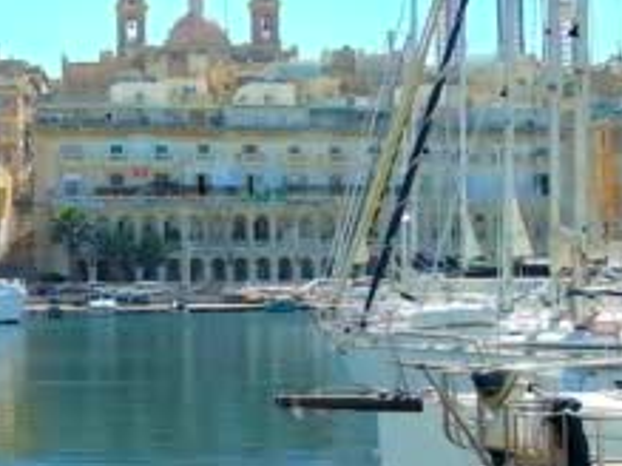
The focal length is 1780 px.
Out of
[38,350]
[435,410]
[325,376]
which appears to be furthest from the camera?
[38,350]

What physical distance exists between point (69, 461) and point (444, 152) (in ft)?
98.1

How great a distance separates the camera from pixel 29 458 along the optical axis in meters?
27.8

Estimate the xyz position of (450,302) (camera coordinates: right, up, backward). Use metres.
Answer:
(3.03, -1.53, -39.82)

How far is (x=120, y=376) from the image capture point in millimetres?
47355

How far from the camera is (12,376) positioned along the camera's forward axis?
47642 mm

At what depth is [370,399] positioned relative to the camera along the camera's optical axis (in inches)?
630

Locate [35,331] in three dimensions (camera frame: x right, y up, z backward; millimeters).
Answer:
(-11912, -4267, -76708)

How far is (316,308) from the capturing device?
3958 centimetres

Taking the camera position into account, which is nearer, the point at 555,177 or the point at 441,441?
the point at 441,441

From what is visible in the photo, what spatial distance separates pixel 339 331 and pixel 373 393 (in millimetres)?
14482

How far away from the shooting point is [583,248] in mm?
22009

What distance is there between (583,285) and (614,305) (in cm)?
324

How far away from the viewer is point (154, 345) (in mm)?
63315

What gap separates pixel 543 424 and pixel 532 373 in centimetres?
598

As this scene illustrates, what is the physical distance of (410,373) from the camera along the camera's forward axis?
2455 cm

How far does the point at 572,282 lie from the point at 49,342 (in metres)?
45.6

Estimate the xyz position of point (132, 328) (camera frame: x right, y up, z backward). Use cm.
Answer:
(-779, -416, -7762)

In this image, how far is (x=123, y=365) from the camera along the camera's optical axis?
52.2 m

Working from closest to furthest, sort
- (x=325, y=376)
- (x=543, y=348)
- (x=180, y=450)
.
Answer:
1. (x=543, y=348)
2. (x=180, y=450)
3. (x=325, y=376)

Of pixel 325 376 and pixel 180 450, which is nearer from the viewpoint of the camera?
pixel 180 450

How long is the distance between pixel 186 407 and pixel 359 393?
20796mm
